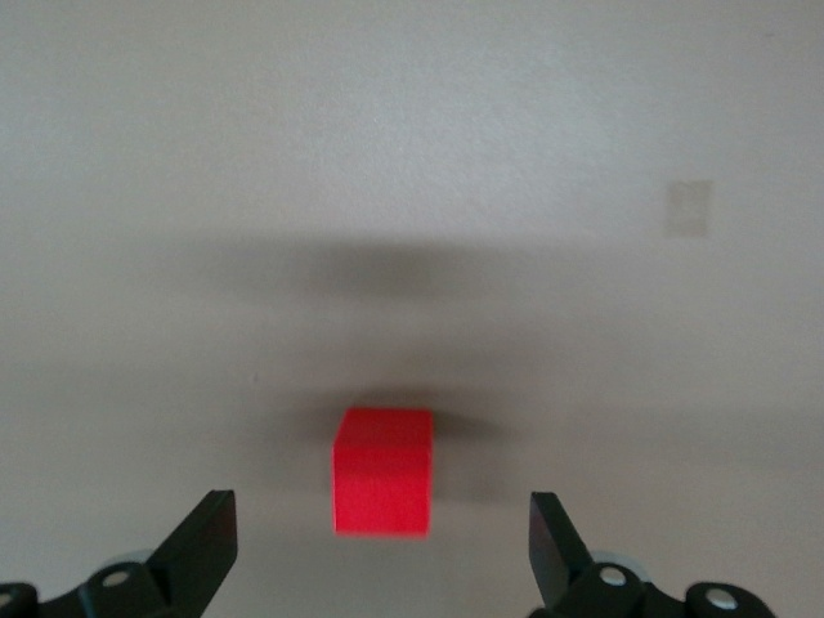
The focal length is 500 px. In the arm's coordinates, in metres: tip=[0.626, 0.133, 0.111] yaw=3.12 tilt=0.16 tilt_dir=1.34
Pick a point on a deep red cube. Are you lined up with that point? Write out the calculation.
Deep red cube: pixel (381, 451)
Spot straight below the gripper: (405, 371)
Offset right in the image ~ -0.009 m
Offset up in the image ~ -0.024 m
Image right, in the arm's axes = (cos(yaw), sin(yaw)) = (cos(3.12), sin(3.12)) = (-1.000, 0.022)
Image up, in the arm's axes = (-sin(yaw), cos(yaw)) = (-0.022, -1.000)
Move = offset right * image right + offset up * image up = -0.009 * (-1.000, 0.022) + (-0.024) * (-0.022, -1.000) = (0.010, 0.024) m
Target = tip + move = (0.626, 0.133) + (0.010, 0.024) = (0.636, 0.157) m
Distance to move = sqrt(0.010**2 + 0.024**2) = 0.026 m
Lined up (within 0.02 m)? 0.026 >= 0.02, so no
